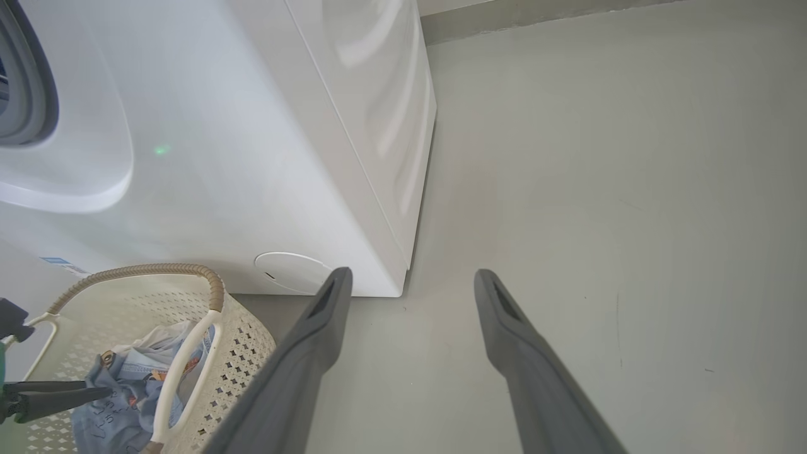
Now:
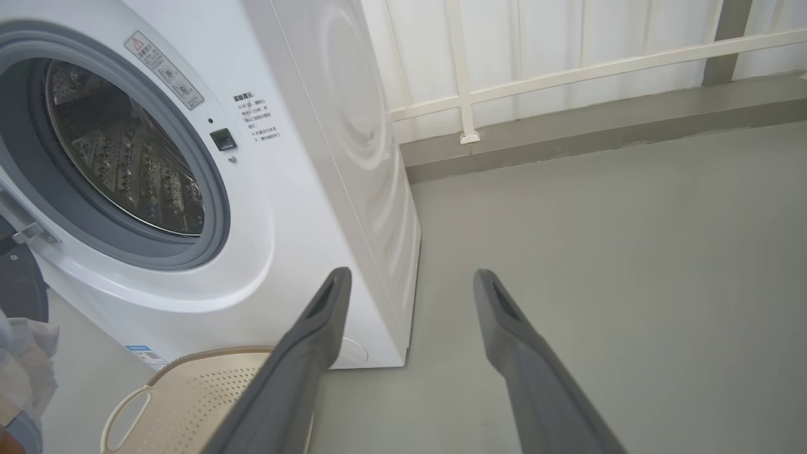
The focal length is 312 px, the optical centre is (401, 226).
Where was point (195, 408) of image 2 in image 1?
[129, 336]
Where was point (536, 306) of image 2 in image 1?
[608, 217]
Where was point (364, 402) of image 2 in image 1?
[344, 341]
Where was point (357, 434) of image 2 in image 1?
[333, 386]
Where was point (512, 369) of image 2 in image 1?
on the gripper
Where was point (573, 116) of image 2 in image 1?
out of view
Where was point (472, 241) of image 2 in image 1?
[510, 121]
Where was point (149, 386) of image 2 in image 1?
[51, 314]
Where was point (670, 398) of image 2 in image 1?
out of view
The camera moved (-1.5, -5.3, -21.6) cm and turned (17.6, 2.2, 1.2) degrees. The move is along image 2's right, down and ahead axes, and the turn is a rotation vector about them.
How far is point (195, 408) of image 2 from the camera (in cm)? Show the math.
Match in image 1: (129, 336)
Lens distortion: too large to triangulate
Depth by eye ≈ 55.5 cm
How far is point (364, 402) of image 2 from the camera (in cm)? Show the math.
Match in image 1: (344, 341)
Lens distortion: small
With the camera's turn undone = (344, 341) rotated by (-17.6, -2.2, -1.2) degrees = (323, 472)
Disparity in y = 472 - 402 = 70 px
Pixels from centre = 472 - 226 = 246 px
Depth = (focal length × move down - pixels from centre × move ahead) / disparity = (312 × (-5.3) - 246 × (-21.6)) / 70 = (-1653.6 - (-5313.6)) / 70 = 3660 / 70 = 52.3 cm
